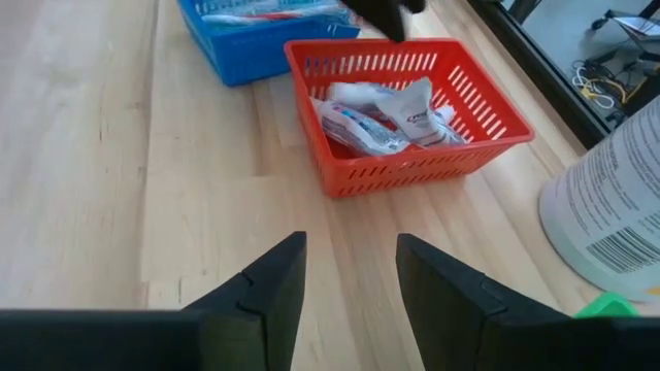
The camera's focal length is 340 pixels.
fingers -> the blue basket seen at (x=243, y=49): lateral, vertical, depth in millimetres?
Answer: 74 mm left / 64 mm up / 178 mm forward
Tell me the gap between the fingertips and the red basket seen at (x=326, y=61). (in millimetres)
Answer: 182 mm
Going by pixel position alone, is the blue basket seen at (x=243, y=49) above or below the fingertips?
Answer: above
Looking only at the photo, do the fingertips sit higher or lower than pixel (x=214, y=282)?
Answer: higher
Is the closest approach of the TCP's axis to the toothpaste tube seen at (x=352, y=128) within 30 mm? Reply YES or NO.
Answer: YES
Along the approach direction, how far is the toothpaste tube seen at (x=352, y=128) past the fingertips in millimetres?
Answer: 137 mm
